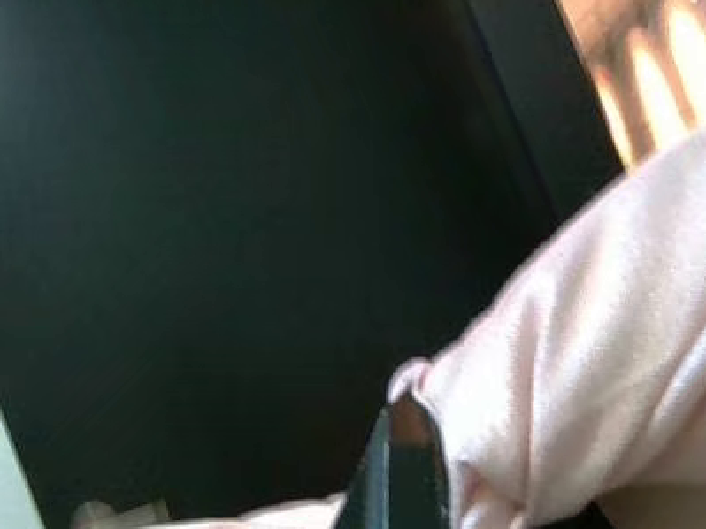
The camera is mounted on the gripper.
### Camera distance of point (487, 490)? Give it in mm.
72 mm

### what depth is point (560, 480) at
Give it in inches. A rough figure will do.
3 in

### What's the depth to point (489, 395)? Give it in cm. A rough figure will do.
7 cm

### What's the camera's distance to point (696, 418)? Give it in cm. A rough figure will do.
7 cm

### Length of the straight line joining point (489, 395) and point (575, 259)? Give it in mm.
18 mm

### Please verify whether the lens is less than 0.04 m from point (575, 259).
No

